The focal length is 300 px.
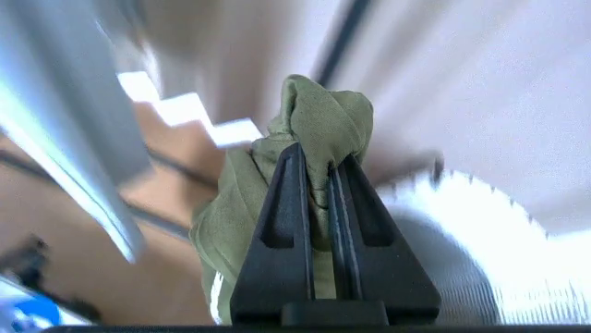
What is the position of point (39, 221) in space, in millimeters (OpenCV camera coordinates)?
(-602, 125, 694)

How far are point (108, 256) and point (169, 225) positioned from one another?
0.492 ft

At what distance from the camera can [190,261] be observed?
74.2 centimetres

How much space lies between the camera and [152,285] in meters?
0.701

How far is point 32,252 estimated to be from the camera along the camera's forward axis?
659 millimetres

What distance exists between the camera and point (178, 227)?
766 millimetres

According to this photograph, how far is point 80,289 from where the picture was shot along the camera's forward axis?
2.176 feet

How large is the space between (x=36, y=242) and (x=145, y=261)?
0.243m

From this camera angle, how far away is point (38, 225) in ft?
2.269

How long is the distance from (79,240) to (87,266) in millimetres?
65

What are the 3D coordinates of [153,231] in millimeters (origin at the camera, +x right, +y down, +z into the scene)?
(-352, 159, 746)

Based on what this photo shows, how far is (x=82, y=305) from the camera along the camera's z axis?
65.2 cm

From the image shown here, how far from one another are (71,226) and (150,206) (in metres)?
0.178

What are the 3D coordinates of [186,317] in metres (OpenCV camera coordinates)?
(-0.250, 0.349, 0.693)

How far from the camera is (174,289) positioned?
70.9 centimetres

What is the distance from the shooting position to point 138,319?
67.3 cm
